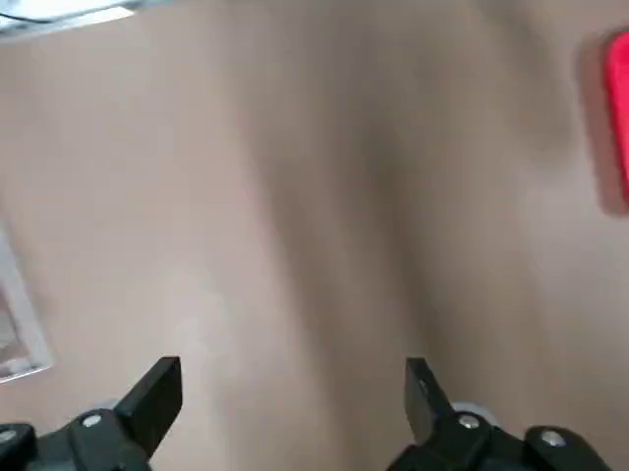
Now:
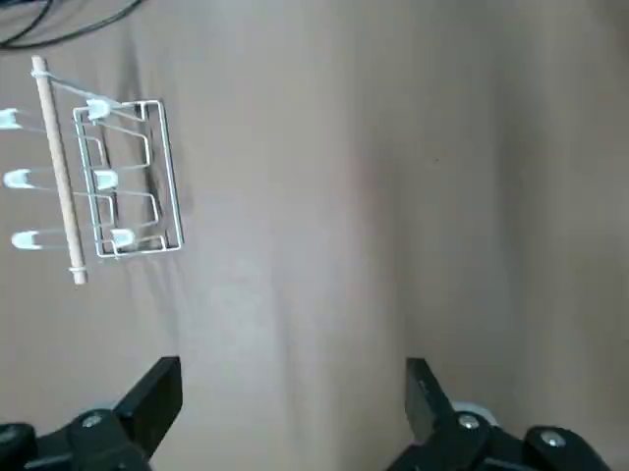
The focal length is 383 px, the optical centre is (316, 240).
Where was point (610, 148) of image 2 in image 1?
[537, 165]
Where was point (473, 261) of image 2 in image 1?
[414, 312]
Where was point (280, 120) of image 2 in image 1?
[164, 190]
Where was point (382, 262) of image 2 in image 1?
[312, 331]
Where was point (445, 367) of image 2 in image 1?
[405, 434]
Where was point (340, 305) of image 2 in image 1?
[273, 389]
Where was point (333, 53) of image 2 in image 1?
[213, 105]
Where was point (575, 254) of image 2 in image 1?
[522, 284]
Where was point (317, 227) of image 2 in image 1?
[230, 305]
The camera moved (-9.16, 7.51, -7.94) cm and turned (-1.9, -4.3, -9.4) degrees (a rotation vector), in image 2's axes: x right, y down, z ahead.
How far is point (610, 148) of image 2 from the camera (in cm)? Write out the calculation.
In image 1: (537, 165)
Lens distortion: small
Without the rotation = (537, 165) rotated by (1.9, 4.3, 9.4) degrees = (590, 189)
Disparity in y = 189 − 148 = 41 px
Pixels from centre = 189 − 240 = -51 px
Depth = (focal length × move down − pixels from centre × move ahead) ÷ disparity = (383 × 7.51 − (-51) × (-7.94)) ÷ 41 = (2876.33 − 404.94) ÷ 41 = 2471.39 ÷ 41 = 60.3 cm
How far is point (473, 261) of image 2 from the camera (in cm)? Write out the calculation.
In image 1: (414, 312)
Lens distortion: small
Without the rotation = (414, 312) rotated by (1.9, 4.3, 9.4) degrees = (432, 318)
Disparity in y = 318 − 261 = 57 px
Pixels from centre = 318 − 240 = 78 px
Depth = (focal length × move down − pixels from centre × move ahead) ÷ disparity = (383 × 7.51 − 78 × (-7.94)) ÷ 57 = (2876.33 − (-619.32)) ÷ 57 = 3495.65 ÷ 57 = 61.3 cm
